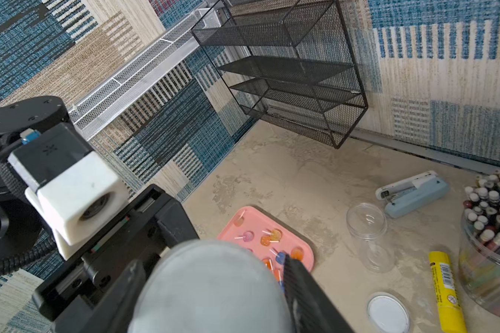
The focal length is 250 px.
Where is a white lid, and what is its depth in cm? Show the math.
Location: (389, 317)
Edge pixels: (374, 327), (402, 303)
Span in pixels = √((402 − 374)² + (327 − 303)²) = 37 px
Real span ≈ 5.4 cm
Distance from the camera = focal length × real span ÷ span in pixels = 250 × 5.4 ÷ 37 = 36.5 cm
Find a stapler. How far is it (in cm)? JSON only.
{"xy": [414, 192], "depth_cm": 45.1}
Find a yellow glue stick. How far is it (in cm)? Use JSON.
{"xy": [444, 285], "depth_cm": 35.5}
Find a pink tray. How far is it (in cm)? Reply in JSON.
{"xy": [258, 223], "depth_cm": 59.8}
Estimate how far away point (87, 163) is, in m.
0.127
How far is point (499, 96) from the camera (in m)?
0.392
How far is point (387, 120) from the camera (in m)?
0.571
